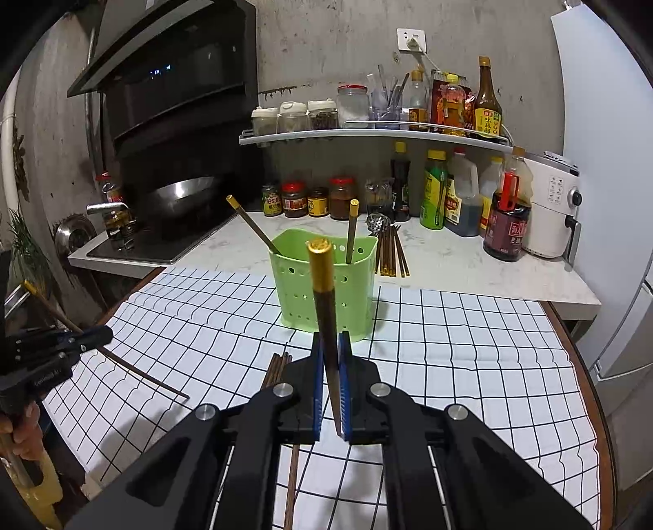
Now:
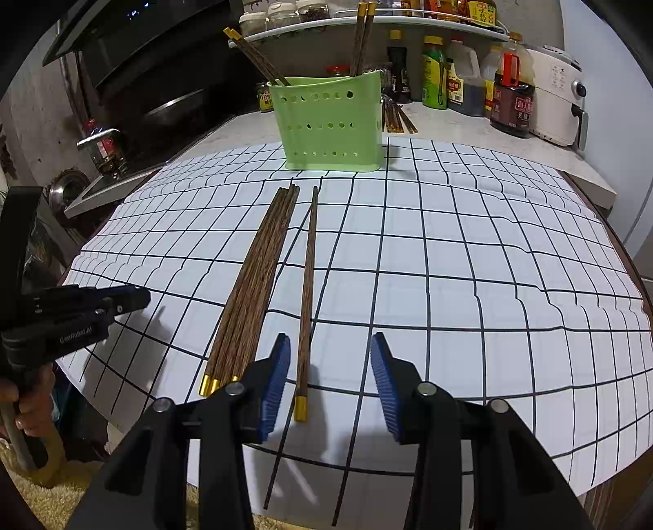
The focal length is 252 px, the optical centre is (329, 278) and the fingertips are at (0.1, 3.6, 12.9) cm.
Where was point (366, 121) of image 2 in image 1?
[357, 302]
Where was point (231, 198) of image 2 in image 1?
[230, 351]
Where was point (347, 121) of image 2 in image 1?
[341, 301]
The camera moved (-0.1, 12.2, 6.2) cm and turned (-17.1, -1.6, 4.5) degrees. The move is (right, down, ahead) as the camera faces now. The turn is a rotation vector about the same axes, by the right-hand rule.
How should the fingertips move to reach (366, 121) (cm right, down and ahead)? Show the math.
Same point in image 1: (357, 302)
Lens distortion: too large to triangulate
Estimated depth ≈ 26.1 cm
Right of the camera ≈ 4.5 cm
Down from the camera ≈ -19.1 cm
From the fingertips = (right, down, depth) - fingertips = (4.5, -19.1, 26.1) - (0.1, 3.6, 12.9) = (4.4, -22.7, 13.2) cm
Between the fingers? no
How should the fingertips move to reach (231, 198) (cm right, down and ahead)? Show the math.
Same point in image 1: (230, 351)
Lens distortion: too large to triangulate
Estimated depth ≈ 31.1 cm
Right of the camera ≈ -13.4 cm
Down from the camera ≈ -10.9 cm
From the fingertips = (right, down, depth) - fingertips = (-13.4, -10.9, 31.1) - (0.1, 3.6, 12.9) = (-13.5, -14.5, 18.2) cm
Between the fingers? no
